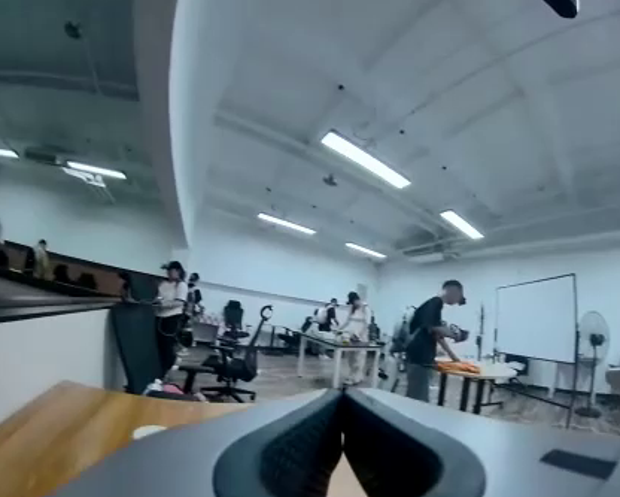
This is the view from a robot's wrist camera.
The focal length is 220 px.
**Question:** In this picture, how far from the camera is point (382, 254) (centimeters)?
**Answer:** 574.2 centimeters

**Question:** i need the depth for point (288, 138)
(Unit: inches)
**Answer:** 125.2 inches

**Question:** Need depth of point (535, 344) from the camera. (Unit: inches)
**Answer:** 64.3 inches

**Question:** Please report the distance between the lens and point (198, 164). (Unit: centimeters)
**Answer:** 314.6 centimeters

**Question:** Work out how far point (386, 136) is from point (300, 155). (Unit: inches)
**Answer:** 51.2 inches

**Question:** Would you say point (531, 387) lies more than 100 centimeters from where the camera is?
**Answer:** Yes

